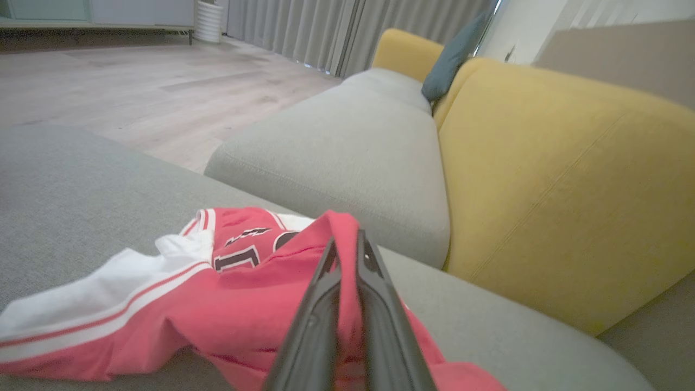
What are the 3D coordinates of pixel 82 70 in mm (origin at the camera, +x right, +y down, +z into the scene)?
(-1517, -842, 1445)

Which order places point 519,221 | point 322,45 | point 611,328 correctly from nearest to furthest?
point 519,221, point 611,328, point 322,45

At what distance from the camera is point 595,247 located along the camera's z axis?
1.329 feet

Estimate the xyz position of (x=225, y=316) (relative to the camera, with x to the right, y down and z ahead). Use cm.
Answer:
(-6.4, 5.2, 14.0)

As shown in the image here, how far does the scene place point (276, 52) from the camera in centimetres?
345.5

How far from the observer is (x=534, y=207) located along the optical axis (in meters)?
0.42

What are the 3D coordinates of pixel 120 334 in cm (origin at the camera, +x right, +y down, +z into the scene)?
(-15.0, 7.7, 17.1)

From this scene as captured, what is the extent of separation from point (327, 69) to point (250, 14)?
1187 mm

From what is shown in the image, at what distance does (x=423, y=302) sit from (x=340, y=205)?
10.75 inches

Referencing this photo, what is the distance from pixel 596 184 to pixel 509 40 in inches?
84.44

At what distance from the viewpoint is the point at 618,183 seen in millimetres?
357

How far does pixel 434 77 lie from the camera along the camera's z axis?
1589mm

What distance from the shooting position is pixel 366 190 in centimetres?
56.4

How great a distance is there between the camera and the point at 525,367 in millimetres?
297

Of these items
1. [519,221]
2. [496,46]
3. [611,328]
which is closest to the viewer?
[519,221]

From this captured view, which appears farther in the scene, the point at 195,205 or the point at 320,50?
the point at 320,50

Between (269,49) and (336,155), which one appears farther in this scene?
(269,49)

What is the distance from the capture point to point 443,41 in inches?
117.94

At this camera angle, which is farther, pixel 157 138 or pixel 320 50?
pixel 320 50

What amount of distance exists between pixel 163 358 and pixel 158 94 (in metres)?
1.79

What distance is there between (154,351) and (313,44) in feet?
12.66

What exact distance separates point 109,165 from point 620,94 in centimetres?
75.2

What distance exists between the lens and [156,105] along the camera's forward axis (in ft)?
4.47
